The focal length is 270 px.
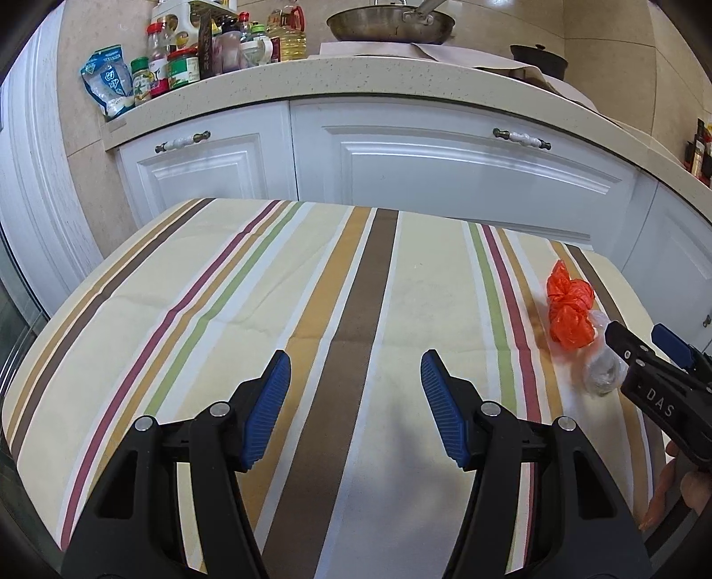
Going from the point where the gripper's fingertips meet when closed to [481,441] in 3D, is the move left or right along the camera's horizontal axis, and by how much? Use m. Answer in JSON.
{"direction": "right", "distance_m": 0.037}

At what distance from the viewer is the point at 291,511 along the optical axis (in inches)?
4.32

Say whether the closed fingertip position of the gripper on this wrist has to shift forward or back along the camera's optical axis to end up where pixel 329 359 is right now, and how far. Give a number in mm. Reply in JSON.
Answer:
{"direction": "forward", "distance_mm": 59}

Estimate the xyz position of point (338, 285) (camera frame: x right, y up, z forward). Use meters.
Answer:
(-0.017, 0.002, 0.250)

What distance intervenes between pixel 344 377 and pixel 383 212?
0.25 metres

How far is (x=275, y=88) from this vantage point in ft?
1.05

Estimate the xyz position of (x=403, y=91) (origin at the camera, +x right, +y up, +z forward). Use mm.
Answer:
(69, 290, 326)

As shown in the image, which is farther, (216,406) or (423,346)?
(423,346)

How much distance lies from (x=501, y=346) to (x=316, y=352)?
14.5 centimetres

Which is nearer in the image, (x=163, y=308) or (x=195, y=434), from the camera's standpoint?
(x=195, y=434)

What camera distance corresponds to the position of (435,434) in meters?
0.15

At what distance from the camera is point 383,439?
14.5 centimetres

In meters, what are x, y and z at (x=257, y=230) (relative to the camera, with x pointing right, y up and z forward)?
(-0.126, 0.072, 0.328)

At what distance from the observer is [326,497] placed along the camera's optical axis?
0.387 ft

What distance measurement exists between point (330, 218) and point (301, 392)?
23.9cm

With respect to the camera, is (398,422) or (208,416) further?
(398,422)

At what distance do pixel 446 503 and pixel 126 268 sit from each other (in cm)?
42.3

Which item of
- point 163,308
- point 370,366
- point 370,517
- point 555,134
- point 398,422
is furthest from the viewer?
point 555,134

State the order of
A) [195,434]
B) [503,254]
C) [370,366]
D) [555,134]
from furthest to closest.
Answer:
[555,134] > [503,254] > [370,366] > [195,434]

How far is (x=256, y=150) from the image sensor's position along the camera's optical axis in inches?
15.62

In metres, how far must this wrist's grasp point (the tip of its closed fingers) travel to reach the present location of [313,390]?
0.06

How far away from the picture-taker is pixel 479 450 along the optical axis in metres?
0.06

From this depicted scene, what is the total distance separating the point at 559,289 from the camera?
0.18m

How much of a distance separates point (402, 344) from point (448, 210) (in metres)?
0.36

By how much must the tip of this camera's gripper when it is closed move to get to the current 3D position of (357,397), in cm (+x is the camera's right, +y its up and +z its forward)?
(0.0, -3.6, 3.7)

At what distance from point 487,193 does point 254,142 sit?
419 millimetres

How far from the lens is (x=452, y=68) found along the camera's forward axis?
291 mm
